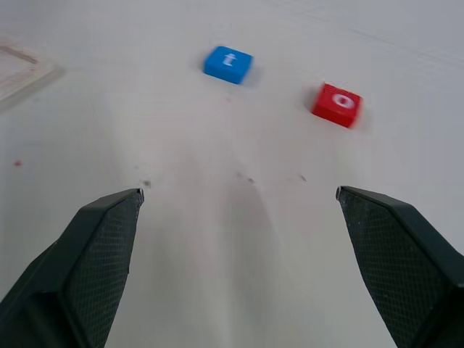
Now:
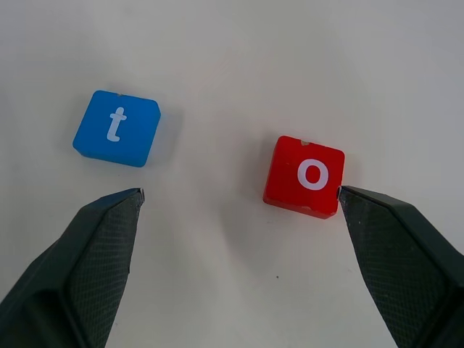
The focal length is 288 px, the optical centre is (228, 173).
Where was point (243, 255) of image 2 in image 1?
[276, 153]
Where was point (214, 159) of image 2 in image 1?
[262, 103]
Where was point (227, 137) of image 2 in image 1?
[272, 95]
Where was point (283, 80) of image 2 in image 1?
[312, 75]
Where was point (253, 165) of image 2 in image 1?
[288, 110]
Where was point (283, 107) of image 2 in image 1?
[310, 87]
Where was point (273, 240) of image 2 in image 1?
[298, 149]
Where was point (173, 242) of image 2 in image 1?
[229, 136]
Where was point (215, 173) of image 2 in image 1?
[262, 110]
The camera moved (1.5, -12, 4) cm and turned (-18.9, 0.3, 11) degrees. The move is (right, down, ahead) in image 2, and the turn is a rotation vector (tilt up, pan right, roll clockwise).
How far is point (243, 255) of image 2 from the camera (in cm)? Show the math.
Match in image 1: (276, 153)
Lens distortion: small
With the camera's turn undone = (276, 153) rotated by (18.9, -0.3, -11) degrees = (264, 42)
Shift in y = 42 − 255 = -213 px
Pixels from centre = 42 − 173 = -131 px
Depth = (focal length × move down − pixels from centre × move ahead) / shift = (288 × (-12) − (-131) × 4) / (-213) = (-3456 − (-524)) / (-213) = -2932 / (-213) = 13.8 cm
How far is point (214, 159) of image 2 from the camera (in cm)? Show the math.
Match in image 1: (262, 103)
Lens distortion: small
With the camera's turn undone = (262, 103) rotated by (18.9, -0.3, -11) degrees = (239, -17)
Shift in y = -17 − 159 = -176 px
Pixels from centre = -17 − 173 = -190 px
Depth = (focal length × move down − pixels from centre × move ahead) / shift = (288 × (-12) − (-190) × 4) / (-176) = (-3456 − (-760)) / (-176) = -2696 / (-176) = 15.3 cm
